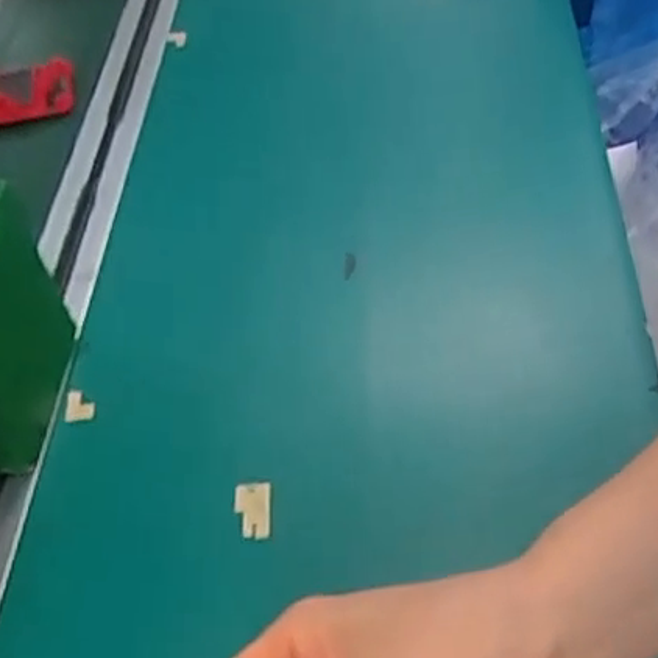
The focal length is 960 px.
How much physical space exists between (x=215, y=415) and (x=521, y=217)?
16.71 inches

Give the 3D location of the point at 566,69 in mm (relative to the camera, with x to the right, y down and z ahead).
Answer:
(240, -262, 944)

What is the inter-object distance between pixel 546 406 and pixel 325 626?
1.060 metres

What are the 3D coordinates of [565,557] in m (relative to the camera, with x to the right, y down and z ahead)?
(0.075, 0.072, 0.300)

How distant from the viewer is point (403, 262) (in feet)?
3.620

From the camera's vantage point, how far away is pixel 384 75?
0.872 metres

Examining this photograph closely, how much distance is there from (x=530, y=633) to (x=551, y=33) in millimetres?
722

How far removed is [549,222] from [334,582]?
50.8 cm

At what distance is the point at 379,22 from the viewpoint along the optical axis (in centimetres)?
81.6

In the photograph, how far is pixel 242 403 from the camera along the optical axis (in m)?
1.077

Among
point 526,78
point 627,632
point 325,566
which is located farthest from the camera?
point 325,566

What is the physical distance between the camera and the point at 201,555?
1.095m

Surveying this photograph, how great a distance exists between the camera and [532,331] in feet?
4.144

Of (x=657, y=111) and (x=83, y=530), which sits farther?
(x=83, y=530)

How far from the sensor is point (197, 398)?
3.415 ft

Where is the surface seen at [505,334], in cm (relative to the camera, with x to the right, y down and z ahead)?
(23.3, 0.7, 125.0)

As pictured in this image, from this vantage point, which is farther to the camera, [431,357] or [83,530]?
[431,357]

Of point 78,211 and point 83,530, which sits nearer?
point 78,211

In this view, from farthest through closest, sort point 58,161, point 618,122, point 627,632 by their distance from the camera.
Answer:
point 618,122
point 58,161
point 627,632

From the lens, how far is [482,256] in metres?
1.157

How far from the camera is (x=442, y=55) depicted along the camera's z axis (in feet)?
2.842

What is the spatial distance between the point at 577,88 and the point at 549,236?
246 millimetres

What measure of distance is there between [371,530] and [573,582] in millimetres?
928
